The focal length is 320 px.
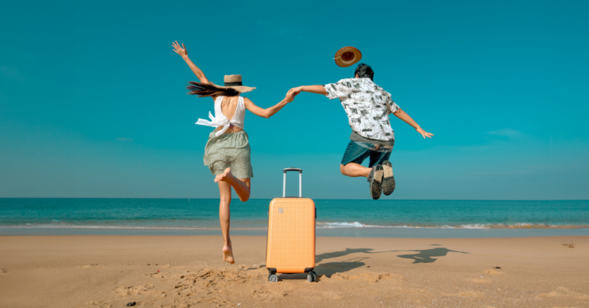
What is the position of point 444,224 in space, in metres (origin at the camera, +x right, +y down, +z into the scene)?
(8.73, 4.10, 18.31)

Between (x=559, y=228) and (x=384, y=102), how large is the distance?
1623cm

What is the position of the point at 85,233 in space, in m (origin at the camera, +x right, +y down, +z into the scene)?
(-6.58, 2.51, 9.91)

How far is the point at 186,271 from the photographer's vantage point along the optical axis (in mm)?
4270

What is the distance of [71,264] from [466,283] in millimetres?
5422

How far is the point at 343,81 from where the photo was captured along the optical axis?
4.04 m

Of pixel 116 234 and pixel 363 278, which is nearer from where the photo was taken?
pixel 363 278

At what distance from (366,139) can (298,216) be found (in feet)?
4.16

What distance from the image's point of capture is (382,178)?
3.69 meters

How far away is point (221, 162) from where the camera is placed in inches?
159

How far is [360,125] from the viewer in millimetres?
3920

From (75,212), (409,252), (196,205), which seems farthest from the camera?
(196,205)

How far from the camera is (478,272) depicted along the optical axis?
170 inches

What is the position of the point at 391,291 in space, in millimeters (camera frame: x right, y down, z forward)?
(1025, 1458, 3344)

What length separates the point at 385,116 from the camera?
4043 millimetres

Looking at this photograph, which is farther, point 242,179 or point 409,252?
point 409,252

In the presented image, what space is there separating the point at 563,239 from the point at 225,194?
1046 centimetres

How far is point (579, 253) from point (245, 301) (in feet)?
23.2

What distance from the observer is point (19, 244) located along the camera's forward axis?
686cm

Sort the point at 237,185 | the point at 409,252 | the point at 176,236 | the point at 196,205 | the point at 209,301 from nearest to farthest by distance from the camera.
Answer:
the point at 209,301 < the point at 237,185 < the point at 409,252 < the point at 176,236 < the point at 196,205

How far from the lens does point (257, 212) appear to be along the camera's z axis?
3150 cm

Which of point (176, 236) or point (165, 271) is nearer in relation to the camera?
point (165, 271)

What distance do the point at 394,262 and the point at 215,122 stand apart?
140 inches
